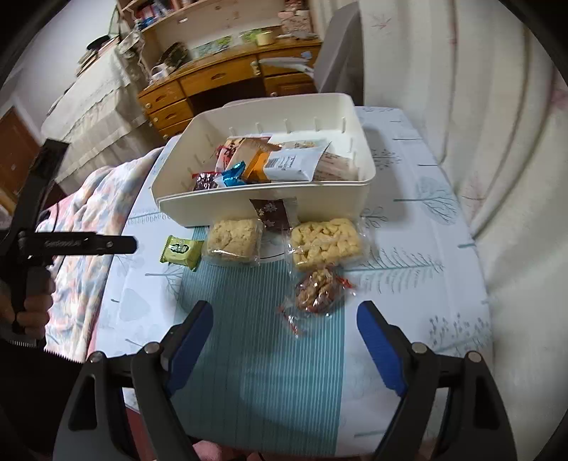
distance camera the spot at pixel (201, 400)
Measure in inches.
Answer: Roughly 8.2 inches.
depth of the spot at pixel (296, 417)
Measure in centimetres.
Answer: The depth is 18.6 centimetres.
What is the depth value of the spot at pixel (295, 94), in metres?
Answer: 1.030 metres.
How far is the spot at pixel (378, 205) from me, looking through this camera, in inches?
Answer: Depth: 11.7 inches.
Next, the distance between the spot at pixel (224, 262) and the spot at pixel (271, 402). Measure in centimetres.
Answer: 18.8 centimetres
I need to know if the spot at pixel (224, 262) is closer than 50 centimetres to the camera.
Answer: yep
